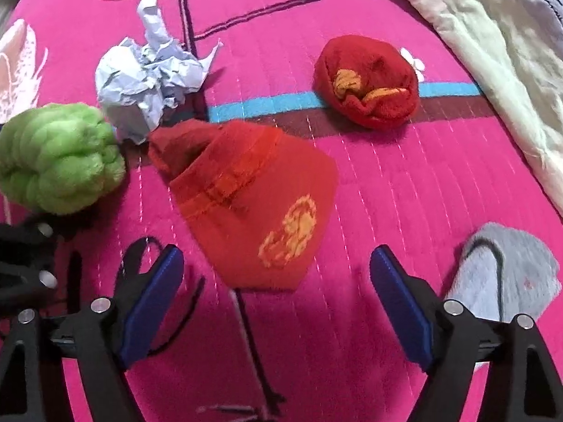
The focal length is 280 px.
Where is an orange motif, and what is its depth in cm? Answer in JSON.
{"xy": [287, 242], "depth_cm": 11.2}
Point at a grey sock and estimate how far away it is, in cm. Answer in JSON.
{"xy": [508, 272], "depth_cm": 10.4}
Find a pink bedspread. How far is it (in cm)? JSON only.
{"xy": [418, 188], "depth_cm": 15.6}
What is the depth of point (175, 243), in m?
0.139
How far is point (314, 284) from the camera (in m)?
0.136
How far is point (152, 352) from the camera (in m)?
0.118
